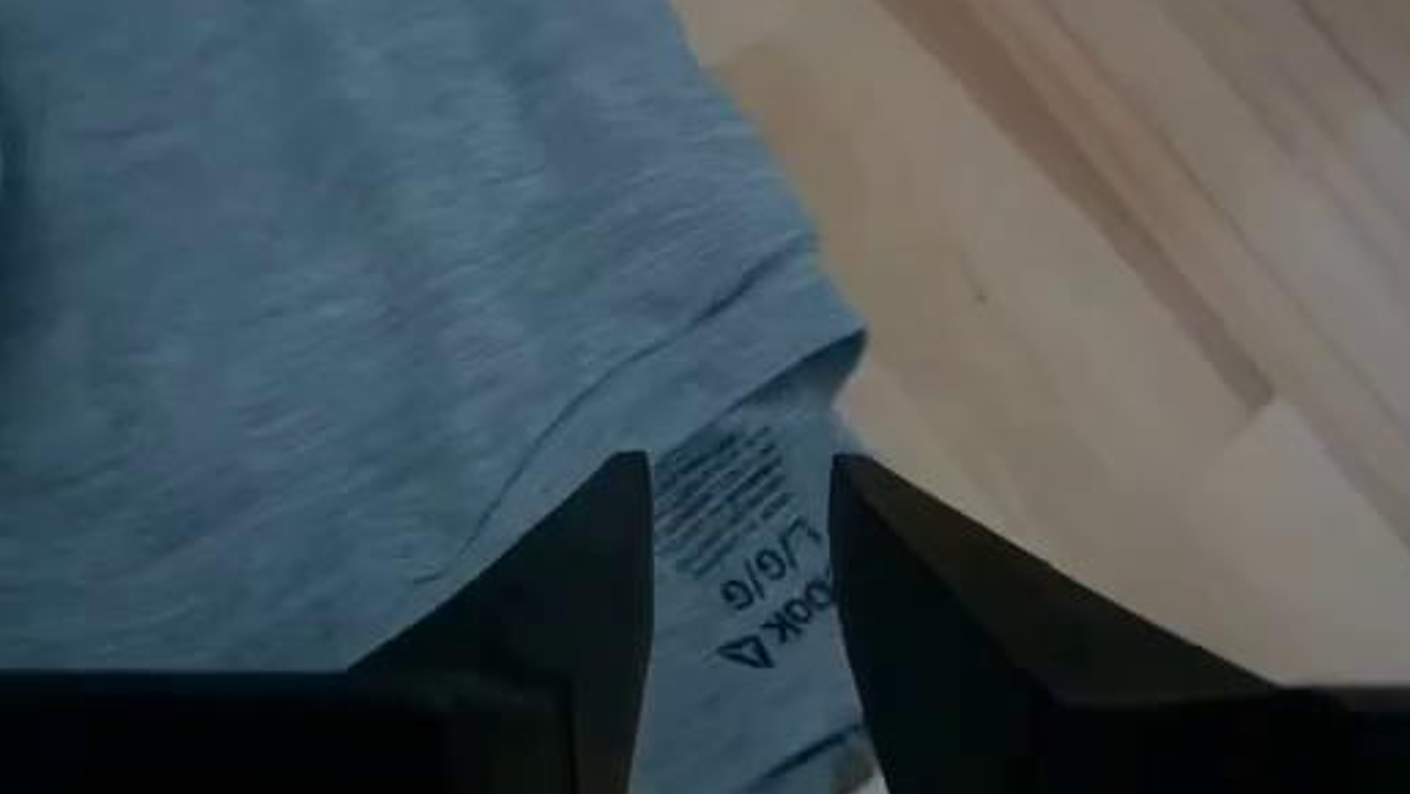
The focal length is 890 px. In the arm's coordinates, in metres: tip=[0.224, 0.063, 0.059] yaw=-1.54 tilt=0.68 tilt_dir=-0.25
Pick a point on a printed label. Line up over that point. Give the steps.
Printed label: at (721, 480)
Going straight down, the gripper lands at: (626, 530)
Error right in the picture ≈ 0.018 m
Error up in the picture ≈ 0.010 m
Picture right, in the arm's axes = (cos(yaw), sin(yaw)) = (cos(-1.54), sin(-1.54)) = (0.031, -1.000)
Picture up, in the arm's axes = (-sin(yaw), cos(yaw)) = (1.000, 0.031)
Move = error right * picture right + error up * picture up = 0.018 * (0.031, -1.000) + 0.010 * (1.000, 0.031) = (0.011, -0.018) m
New position = tip + move = (0.224, 0.063) + (0.011, -0.018) = (0.235, 0.045) m
Distance to move = sqrt(0.011^2 + (-0.018)^2) = 0.021 m
Lined up before the move (within 0.02 m)? 0.021 >= 0.02, so no
